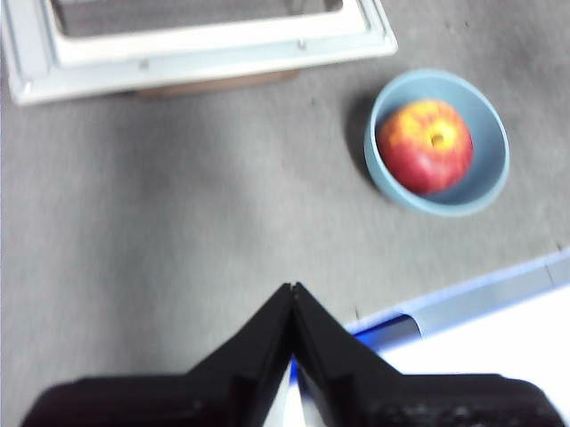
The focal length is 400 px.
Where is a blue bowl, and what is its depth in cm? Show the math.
Location: (479, 187)
Edge pixels: (368, 125), (509, 160)
Apparent size = √((509 - 368)² + (160 - 125)²) = 145 px
Physical size ≈ 11.9 cm
Depth = focal length · physical size / apparent size = 400 · 11.9 / 145 = 32.8 cm
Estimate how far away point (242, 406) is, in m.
0.063
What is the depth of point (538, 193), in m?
0.394
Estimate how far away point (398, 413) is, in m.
0.052
